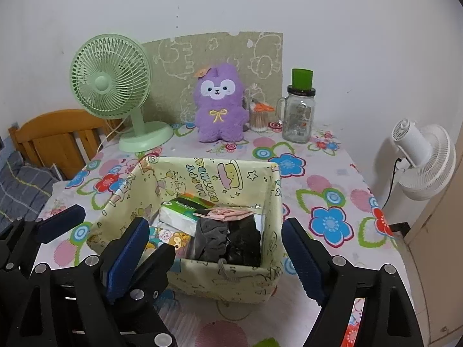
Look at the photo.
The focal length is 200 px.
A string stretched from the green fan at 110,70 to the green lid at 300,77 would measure 42.6 cm.
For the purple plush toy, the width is 12.2 cm.
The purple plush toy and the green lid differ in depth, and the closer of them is the green lid.
